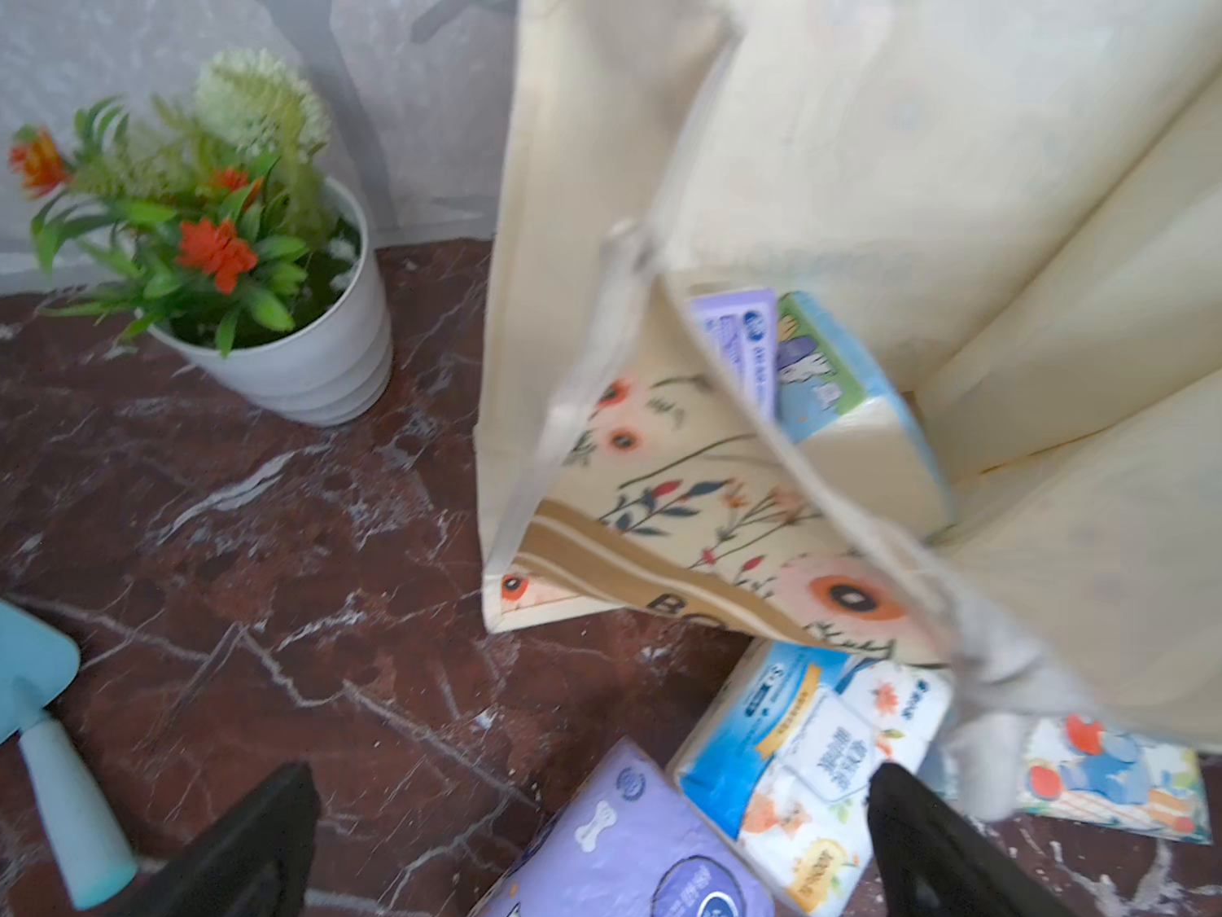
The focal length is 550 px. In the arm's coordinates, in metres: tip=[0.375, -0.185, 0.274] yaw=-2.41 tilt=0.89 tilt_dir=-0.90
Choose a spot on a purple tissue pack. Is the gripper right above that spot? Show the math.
Purple tissue pack: at (628, 893)
Where the gripper would land: (567, 760)
Error right in the picture ≈ 0.028 m
Error up in the picture ≈ -0.052 m
Picture right, in the arm's axes = (cos(yaw), sin(yaw)) = (cos(-2.41), sin(-2.41)) = (-0.744, -0.668)
Picture up, in the arm's axes = (-sin(yaw), cos(yaw)) = (0.668, -0.744)
Move = error right * picture right + error up * picture up = 0.028 * (-0.744, -0.668) + (-0.052) * (0.668, -0.744) = (-0.056, 0.020) m
Goal = tip + move = (0.375, -0.185) + (-0.056, 0.020) = (0.319, -0.165) m
Length of the move = sqrt((-0.056)^2 + 0.020^2) = 0.059 m
Lined up (within 0.02 m)? 0.059 >= 0.02, so no
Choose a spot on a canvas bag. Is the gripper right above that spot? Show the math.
Canvas bag: at (1068, 201)
Where the gripper would land: (567, 760)
Error right in the picture ≈ 0.233 m
Error up in the picture ≈ 0.231 m
Picture right, in the arm's axes = (cos(yaw), sin(yaw)) = (cos(-2.41), sin(-2.41)) = (-0.744, -0.668)
Picture up, in the arm's axes = (-sin(yaw), cos(yaw)) = (0.668, -0.744)
Move = error right * picture right + error up * picture up = 0.233 * (-0.744, -0.668) + 0.231 * (0.668, -0.744) = (-0.019, -0.328) m
Goal = tip + move = (0.375, -0.185) + (-0.019, -0.328) = (0.356, -0.513) m
Length of the move = sqrt((-0.019)^2 + (-0.328)^2) = 0.329 m
Lined up (within 0.02 m)? 0.329 >= 0.02, so no
